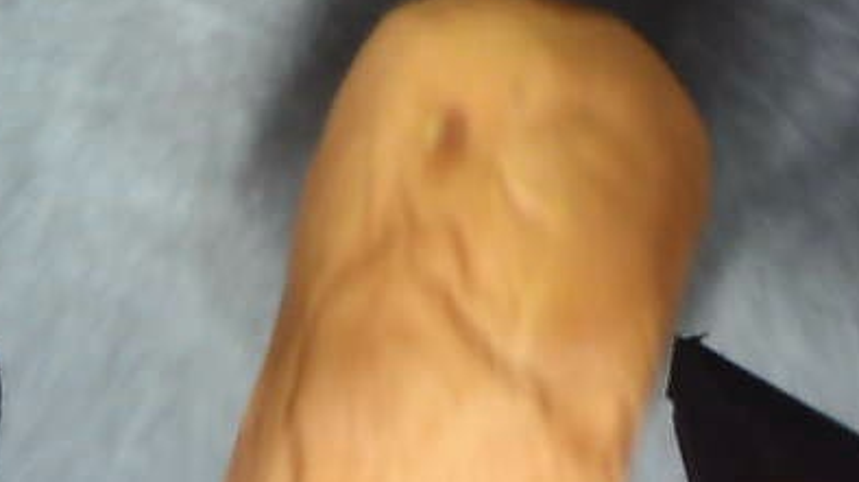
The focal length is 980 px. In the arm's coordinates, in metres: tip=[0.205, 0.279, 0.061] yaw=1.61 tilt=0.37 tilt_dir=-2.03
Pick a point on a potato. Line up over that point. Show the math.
Potato: pixel (480, 319)
Where the gripper would land: (341, 377)
Offset right in the picture ≈ 0.019 m
Offset up in the picture ≈ 0.014 m
Picture right, in the arm's axes = (cos(yaw), sin(yaw)) = (cos(1.61), sin(1.61)) = (-0.039, 0.999)
Picture up, in the arm's axes = (-sin(yaw), cos(yaw)) = (-0.999, -0.039)
Move = offset right · picture right + offset up · picture up = 0.019 · (-0.039, 0.999) + 0.014 · (-0.999, -0.039) = (-0.015, 0.018) m
New position = tip + move = (0.205, 0.279) + (-0.015, 0.018) = (0.190, 0.297) m
Distance to move = √((-0.015)² + 0.018²) = 0.023 m
Already lined up (within 0.02 m)? 0.023 ≥ 0.02, so no
